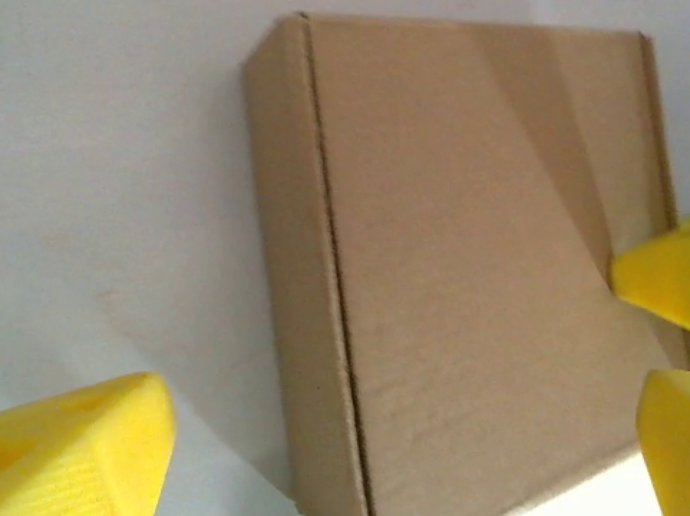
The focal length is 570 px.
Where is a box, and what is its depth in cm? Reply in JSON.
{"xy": [456, 174], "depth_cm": 17.3}
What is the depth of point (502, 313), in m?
0.178
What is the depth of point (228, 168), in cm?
18.7
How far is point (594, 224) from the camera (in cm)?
20.3
